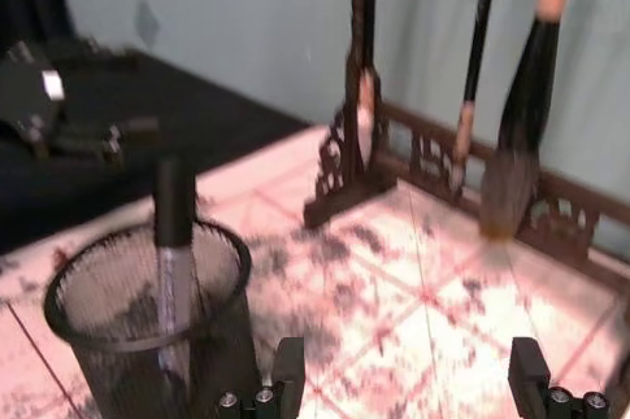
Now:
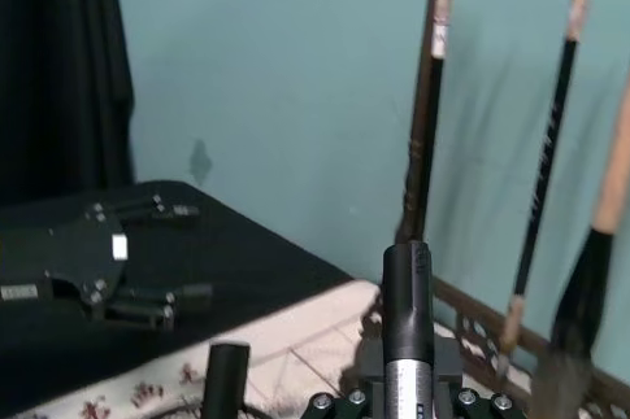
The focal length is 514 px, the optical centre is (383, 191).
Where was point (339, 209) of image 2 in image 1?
[295, 56]
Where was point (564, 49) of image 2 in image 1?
out of view
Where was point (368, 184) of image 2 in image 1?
[321, 25]
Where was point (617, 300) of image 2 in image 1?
[571, 116]
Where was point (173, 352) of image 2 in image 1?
[136, 200]
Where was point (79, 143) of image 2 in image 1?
[9, 11]
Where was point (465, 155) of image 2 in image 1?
out of view
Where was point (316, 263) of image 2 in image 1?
[277, 115]
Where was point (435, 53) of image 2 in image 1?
out of view
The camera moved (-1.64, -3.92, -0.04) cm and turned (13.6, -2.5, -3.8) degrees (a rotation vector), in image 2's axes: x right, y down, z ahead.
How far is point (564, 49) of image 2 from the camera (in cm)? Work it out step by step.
Same point in image 1: out of view, so can't triangulate
Depth ≈ 26.5 cm
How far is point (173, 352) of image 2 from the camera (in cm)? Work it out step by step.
Same point in image 1: (136, 200)
Lens distortion: small
Corrected for the turn = (136, 200) rotated by (-13.6, 2.5, 3.8) degrees = (152, 307)
Parallax in y = 307 - 352 = -45 px
Pixels from centre = 307 - 191 = 116 px
Depth = (focal length * move down - pixels from centre * move ahead) / parallax = (514 * (-3.92) - 116 * (-0.04)) / (-45) = (-2014.88 - (-4.64)) / (-45) = -2010.24 / (-45) = 44.7 cm
